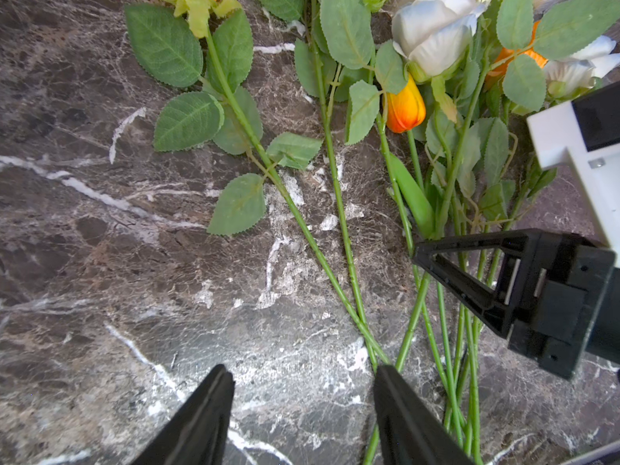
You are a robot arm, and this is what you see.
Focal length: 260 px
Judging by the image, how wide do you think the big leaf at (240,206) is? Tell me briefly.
Something like 35 mm.
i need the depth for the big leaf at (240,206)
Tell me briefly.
Maybe 196 mm.
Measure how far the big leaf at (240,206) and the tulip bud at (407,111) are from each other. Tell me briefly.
I'd say 155 mm.
